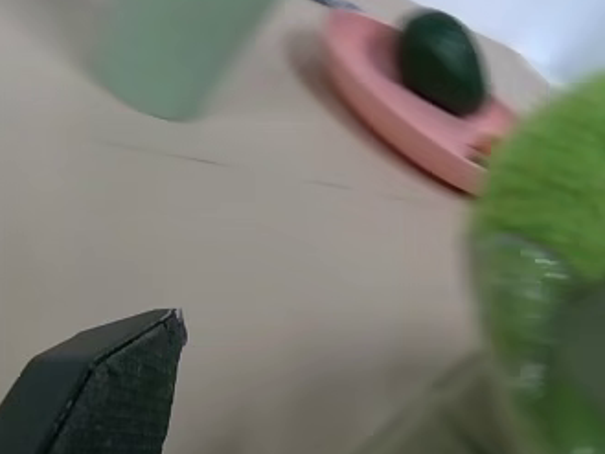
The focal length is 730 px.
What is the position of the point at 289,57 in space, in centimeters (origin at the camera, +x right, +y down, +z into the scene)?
(-0.7, -10.5, 46.2)

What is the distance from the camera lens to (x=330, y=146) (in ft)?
1.29

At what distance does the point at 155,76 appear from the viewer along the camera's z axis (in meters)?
0.31

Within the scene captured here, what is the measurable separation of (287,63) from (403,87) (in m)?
0.10

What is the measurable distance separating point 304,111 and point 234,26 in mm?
107

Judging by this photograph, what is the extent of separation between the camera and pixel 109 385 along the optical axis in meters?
0.08

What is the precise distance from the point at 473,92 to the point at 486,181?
42.9cm

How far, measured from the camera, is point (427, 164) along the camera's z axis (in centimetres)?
42.3

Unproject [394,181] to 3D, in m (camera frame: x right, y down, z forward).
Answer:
(0.052, -0.026, 0.404)

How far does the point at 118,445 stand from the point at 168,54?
0.25 meters

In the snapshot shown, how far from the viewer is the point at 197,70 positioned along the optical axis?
1.046ft

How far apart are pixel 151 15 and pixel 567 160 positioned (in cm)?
23.5

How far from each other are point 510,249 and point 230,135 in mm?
255

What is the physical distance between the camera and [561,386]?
0.311 ft

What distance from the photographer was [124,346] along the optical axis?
0.279 feet

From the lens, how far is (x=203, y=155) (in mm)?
317

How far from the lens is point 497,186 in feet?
0.34

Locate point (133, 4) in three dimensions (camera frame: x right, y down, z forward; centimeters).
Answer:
(-6.5, -8.7, 29.8)
